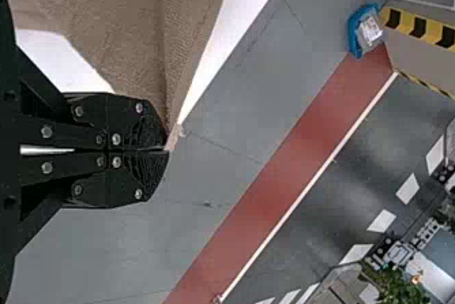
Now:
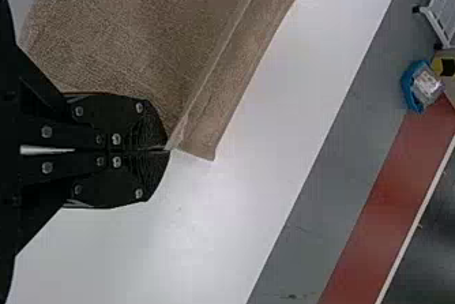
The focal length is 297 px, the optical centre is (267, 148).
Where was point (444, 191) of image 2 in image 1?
[361, 135]
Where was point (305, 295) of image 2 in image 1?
[220, 205]
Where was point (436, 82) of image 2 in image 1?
[379, 31]
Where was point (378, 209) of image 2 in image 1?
[299, 140]
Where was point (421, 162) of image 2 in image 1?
[348, 106]
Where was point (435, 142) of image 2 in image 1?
[364, 89]
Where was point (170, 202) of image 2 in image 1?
[56, 79]
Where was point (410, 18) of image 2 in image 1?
out of view
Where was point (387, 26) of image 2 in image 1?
out of view
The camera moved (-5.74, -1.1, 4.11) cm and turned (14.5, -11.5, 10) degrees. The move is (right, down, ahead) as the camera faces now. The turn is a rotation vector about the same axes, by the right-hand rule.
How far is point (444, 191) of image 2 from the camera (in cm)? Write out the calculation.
Match in image 1: (361, 135)
Lens distortion: small
With the camera's turn undone = (361, 135) rotated by (-14.5, 11.5, -10) degrees = (437, 189)
Shift in x = 437 - 444 = -7 px, too small to triangulate
Depth ~ 275.4 cm
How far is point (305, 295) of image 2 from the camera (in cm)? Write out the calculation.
Match in image 1: (220, 205)
Lens distortion: small
With the camera's turn undone = (220, 205) rotated by (-14.5, 11.5, -10) degrees = (297, 291)
Shift in x = 297 - 305 = -8 px, too small to triangulate
Depth ~ 188.3 cm
